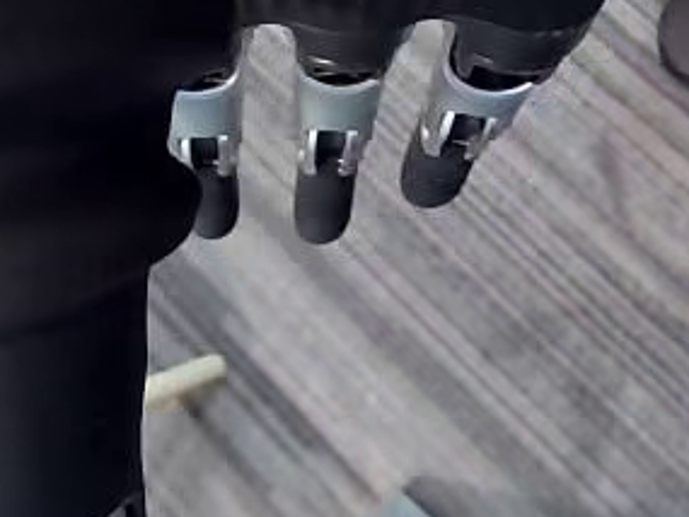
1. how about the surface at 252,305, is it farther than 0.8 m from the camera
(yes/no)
no
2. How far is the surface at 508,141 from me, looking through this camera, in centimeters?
51.2
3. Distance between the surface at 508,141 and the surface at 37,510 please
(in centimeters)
48.2
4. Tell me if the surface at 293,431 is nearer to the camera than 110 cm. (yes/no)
yes
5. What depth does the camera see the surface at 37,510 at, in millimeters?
56
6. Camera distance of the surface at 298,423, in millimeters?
613
